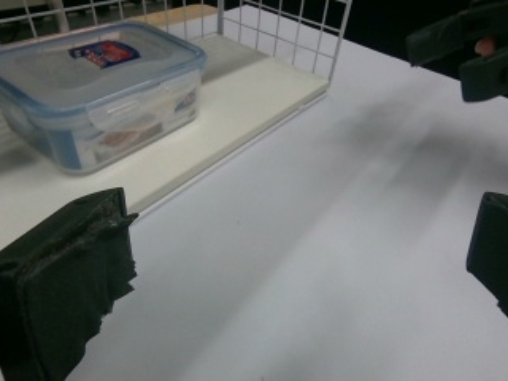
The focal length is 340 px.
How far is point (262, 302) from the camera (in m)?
0.18
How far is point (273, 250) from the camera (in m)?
0.21
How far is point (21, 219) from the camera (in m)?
0.18
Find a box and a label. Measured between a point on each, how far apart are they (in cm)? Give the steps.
Box: at (92, 89), depth ≈ 19.2 cm
Label: at (108, 53), depth ≈ 22.3 cm
Gap across the image ≈ 3.4 cm
Depth gap = 22.3 − 19.2 = 3.1 cm
Total distance = √(gap across the image² + depth gap²) = √(3.4² + 3.1²) = 4.6 cm
